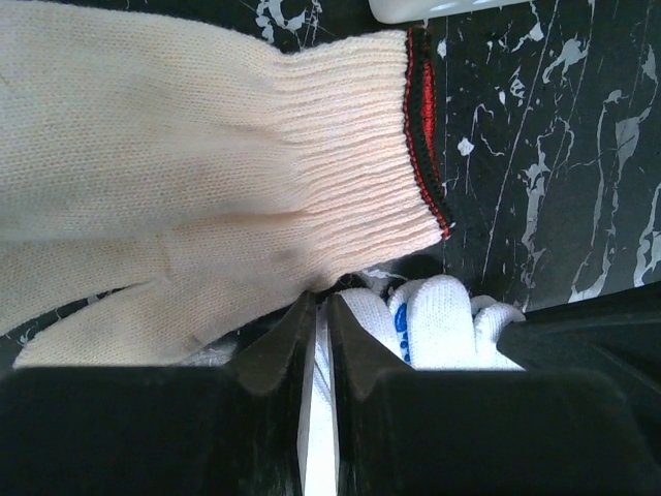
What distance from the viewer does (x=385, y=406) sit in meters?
0.034

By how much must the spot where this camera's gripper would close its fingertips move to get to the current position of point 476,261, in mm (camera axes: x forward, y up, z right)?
(21, 14, 66)

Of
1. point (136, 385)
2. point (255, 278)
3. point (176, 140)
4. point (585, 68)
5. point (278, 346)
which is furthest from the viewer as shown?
point (585, 68)

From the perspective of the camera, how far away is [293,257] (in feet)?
0.440

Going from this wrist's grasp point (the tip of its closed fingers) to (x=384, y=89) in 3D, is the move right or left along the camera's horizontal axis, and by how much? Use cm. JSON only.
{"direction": "right", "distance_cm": 2.1}

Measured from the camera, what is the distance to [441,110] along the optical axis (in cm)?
14.8

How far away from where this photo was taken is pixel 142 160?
10.8 centimetres

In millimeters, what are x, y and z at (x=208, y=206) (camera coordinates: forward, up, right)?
(119, 13, -34)

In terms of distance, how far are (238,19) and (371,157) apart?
60 mm

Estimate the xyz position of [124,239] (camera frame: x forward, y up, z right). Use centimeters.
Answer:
(12.4, 0.4, -6.1)

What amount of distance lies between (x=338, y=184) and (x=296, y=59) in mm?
41

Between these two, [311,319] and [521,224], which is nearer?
[311,319]

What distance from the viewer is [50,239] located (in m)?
0.115

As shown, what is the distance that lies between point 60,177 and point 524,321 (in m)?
0.164

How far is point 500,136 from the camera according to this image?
157 millimetres

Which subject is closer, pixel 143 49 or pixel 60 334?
pixel 143 49

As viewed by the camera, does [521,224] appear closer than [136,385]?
No

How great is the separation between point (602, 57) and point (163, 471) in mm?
203

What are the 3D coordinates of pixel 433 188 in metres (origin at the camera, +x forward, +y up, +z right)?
(0.142, 0.022, 0.039)

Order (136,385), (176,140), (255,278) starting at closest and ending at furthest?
(136,385) → (176,140) → (255,278)

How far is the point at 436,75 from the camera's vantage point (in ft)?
0.474

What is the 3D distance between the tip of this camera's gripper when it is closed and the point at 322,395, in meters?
0.037

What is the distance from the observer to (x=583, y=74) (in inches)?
6.29

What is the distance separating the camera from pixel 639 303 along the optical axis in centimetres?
12.7

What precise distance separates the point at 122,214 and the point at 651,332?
159mm

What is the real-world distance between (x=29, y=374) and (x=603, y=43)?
0.678 ft

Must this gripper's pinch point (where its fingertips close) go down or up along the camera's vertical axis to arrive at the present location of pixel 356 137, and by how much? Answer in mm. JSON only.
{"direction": "up", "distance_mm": 56}
